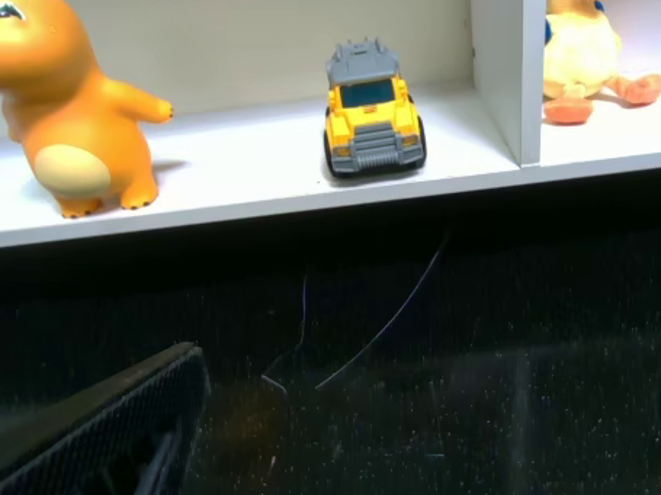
Measuring distance in pixels from the image's bottom edge, which of the yellow duck plush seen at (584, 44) or the yellow truck is closer?
The yellow truck
Reading the scene left to right like a line of text, which comes first, the yellow truck or the orange dinosaur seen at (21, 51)?
The orange dinosaur
If y grows downward from the top of the photo, does the yellow duck plush have a smaller y than the yellow truck?
Yes
Which appears later when sweeping across the photo from right to left, the orange dinosaur or the yellow duck plush?
The orange dinosaur
From the camera's viewpoint, should the yellow truck be moved right or left to close the sideways gap to the yellow duck plush?
Right
